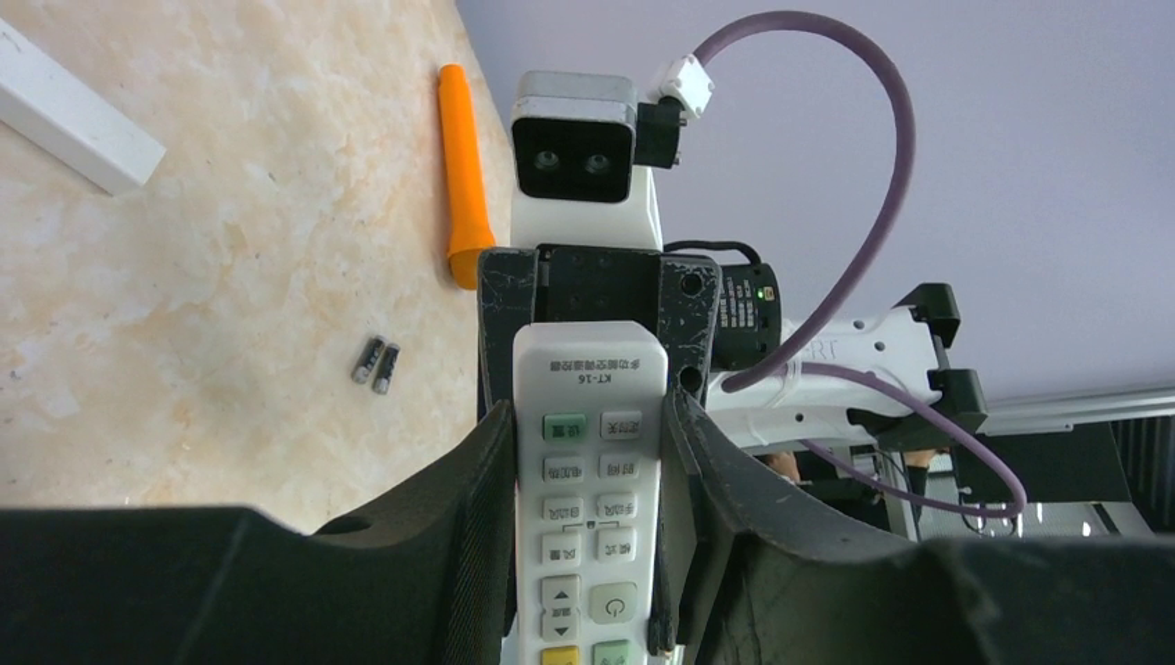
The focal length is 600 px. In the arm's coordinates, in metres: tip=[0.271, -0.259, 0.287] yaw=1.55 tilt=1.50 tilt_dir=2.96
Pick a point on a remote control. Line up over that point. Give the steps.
Remote control: pixel (589, 366)
Spot straight below the gripper: (597, 410)
Offset right in the picture ≈ -0.017 m
Offset up in the picture ≈ 0.003 m
Picture right, in the arm's axes = (cos(yaw), sin(yaw)) = (cos(1.55), sin(1.55)) = (0.021, 1.000)
Picture up, in the arm's axes = (-sin(yaw), cos(yaw)) = (-1.000, 0.021)
Move = offset right × picture right + offset up × picture up = -0.017 × (0.021, 1.000) + 0.003 × (-1.000, 0.021) = (-0.003, -0.017) m
Goal = tip + move = (0.271, -0.259) + (-0.003, -0.017) = (0.268, -0.276) m
Distance to move = √((-0.003)² + (-0.017)²) = 0.017 m
Lined up before the move (within 0.02 m)? 0.017 < 0.02, so yes
